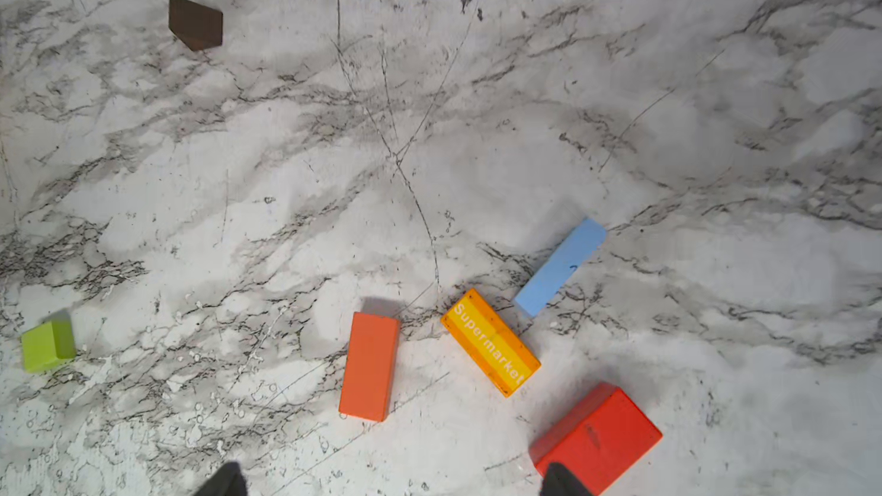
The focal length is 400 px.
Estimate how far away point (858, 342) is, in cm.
21.2
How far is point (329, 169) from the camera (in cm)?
29.0
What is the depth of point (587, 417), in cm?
20.8
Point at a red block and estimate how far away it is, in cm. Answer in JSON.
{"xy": [597, 439], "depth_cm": 20.5}
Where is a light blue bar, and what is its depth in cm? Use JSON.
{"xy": [560, 267], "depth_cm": 22.1}
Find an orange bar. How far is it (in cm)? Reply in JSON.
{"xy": [369, 367], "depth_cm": 24.9}
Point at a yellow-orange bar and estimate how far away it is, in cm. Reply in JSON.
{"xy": [490, 341], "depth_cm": 23.6}
